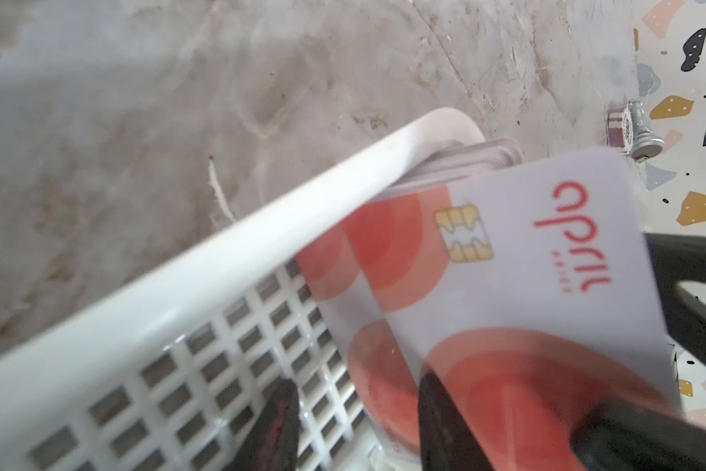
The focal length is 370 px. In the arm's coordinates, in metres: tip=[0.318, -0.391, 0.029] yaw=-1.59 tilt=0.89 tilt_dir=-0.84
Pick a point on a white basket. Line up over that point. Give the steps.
White basket: at (112, 413)
Where the gripper would land: (320, 388)
Offset right in the image ≈ -0.050 m
Offset up in the image ≈ 0.008 m (measured in the arm's xy plane; from this camera angle, the point appears below the landing spot)
Image right, in the arm's axes = (cos(yaw), sin(yaw)) = (cos(-1.59), sin(-1.59)) = (-0.019, -1.000)
Image up, in the arm's axes = (-sin(yaw), cos(yaw)) = (1.000, -0.019)
Move = offset right * image right + offset up * image up = -0.050 * (-0.019, -1.000) + 0.008 * (1.000, -0.019) = (0.009, 0.050) m
Target = tip + move = (0.318, -0.391) + (0.009, 0.050) = (0.327, -0.341) m
Length of the move = sqrt(0.009^2 + 0.050^2) = 0.051 m
Already lined up (within 0.02 m)? 0.051 >= 0.02, so no
